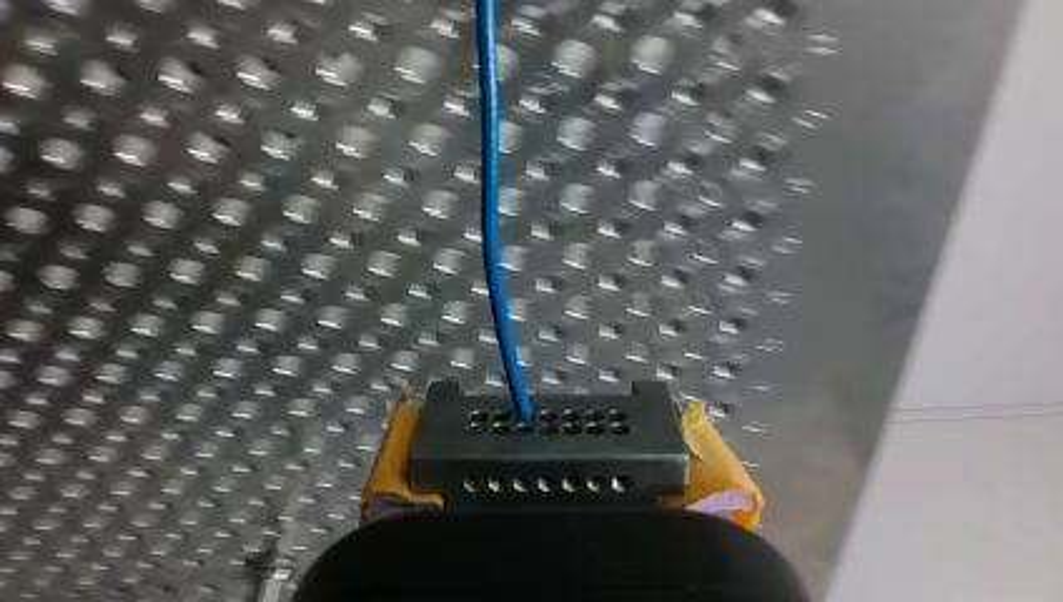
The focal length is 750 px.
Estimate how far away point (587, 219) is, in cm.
22.3
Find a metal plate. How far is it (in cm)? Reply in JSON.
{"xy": [241, 284], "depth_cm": 23.6}
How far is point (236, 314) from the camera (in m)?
0.24
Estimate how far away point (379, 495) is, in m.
0.11
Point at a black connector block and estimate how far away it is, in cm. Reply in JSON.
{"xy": [595, 455], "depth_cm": 10.9}
